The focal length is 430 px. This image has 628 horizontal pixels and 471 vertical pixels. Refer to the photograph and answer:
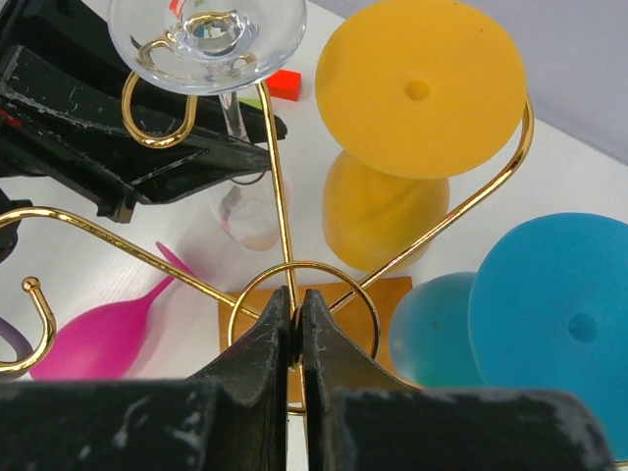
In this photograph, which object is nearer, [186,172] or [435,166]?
[435,166]

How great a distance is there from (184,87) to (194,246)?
0.365 m

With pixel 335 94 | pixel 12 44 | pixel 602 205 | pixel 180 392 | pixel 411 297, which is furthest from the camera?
pixel 602 205

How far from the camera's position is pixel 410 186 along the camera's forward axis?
0.210 meters

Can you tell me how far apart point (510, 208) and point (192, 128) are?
41.5 centimetres

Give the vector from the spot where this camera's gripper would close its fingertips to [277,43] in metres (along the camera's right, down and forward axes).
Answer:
(-0.008, -0.092, 0.007)

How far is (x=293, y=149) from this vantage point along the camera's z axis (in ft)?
1.701

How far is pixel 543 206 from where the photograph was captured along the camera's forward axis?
498mm

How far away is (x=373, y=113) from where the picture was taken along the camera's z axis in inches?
5.94

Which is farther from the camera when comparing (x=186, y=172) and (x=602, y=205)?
(x=602, y=205)

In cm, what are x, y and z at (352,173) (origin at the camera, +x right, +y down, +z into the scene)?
(2.0, -3.3, 22.5)

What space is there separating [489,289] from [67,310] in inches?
19.23

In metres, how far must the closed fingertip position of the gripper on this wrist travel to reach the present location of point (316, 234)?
0.346

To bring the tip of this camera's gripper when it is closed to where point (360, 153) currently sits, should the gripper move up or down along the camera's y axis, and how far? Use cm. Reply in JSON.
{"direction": "up", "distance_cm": 5.0}

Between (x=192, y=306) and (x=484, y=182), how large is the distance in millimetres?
369

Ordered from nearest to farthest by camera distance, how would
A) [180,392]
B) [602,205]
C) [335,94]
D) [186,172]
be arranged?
[180,392], [335,94], [186,172], [602,205]

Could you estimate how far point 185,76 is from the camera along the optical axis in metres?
0.151

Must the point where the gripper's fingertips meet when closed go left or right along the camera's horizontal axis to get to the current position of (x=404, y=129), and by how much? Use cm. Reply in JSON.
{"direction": "right", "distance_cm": 3.7}

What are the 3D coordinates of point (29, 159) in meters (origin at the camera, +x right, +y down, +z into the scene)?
(-0.133, -0.036, 0.196)

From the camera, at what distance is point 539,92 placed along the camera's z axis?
512 mm

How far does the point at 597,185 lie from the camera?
0.503 metres

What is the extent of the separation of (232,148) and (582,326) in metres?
0.162

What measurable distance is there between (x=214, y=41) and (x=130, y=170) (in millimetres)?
93

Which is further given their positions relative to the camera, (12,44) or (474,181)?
(474,181)

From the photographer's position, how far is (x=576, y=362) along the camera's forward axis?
0.131 m

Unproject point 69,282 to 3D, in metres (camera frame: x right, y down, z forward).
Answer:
(-0.285, 0.054, 0.488)

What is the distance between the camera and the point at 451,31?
0.156 m
